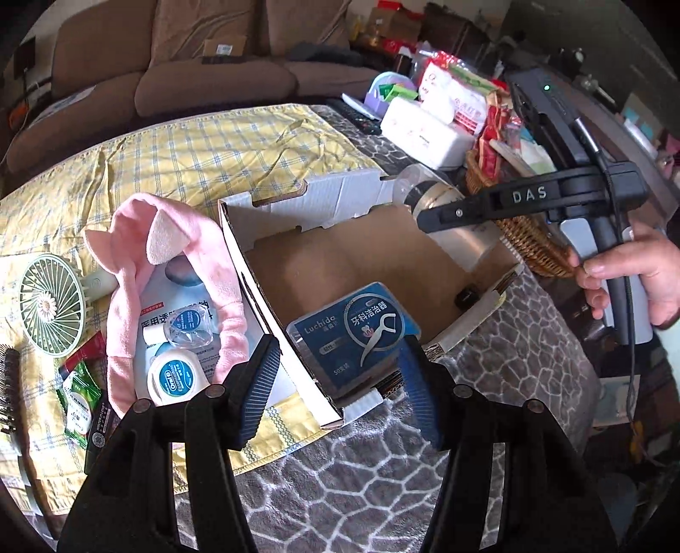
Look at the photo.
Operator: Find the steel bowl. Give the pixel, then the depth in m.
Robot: Not in view.
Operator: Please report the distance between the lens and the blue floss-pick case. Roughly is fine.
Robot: 0.18 m.
